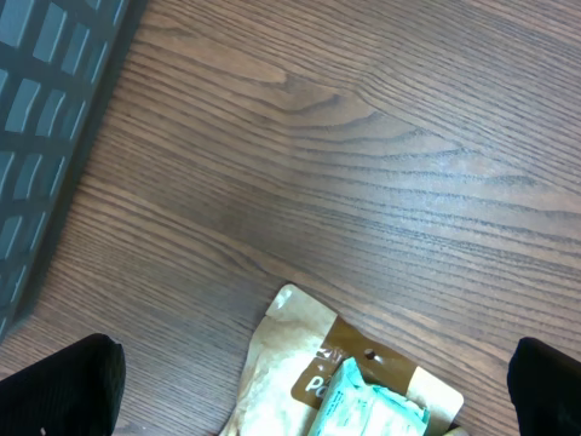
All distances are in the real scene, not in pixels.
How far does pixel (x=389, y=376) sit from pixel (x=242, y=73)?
0.235 m

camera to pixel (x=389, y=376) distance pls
0.273 m

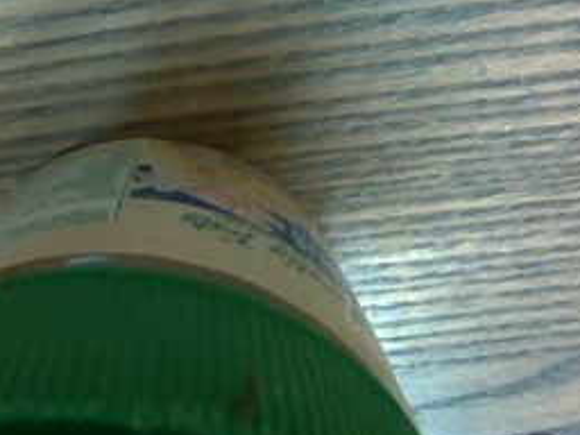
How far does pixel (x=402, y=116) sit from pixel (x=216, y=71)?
0.032 m

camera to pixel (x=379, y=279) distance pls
0.136 m

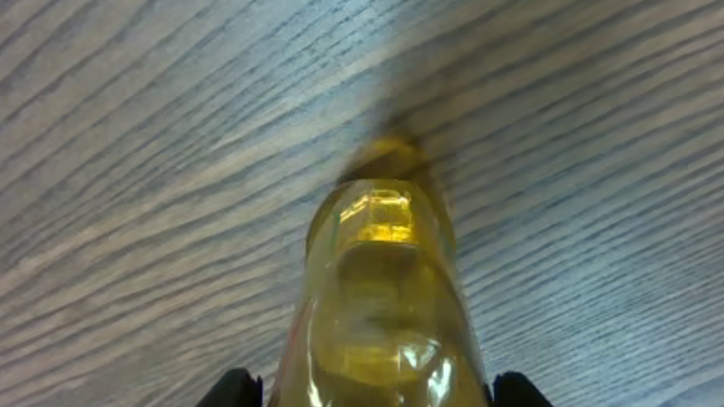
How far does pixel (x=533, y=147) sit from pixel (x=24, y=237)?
0.188 m

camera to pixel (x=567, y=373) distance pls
0.222 m

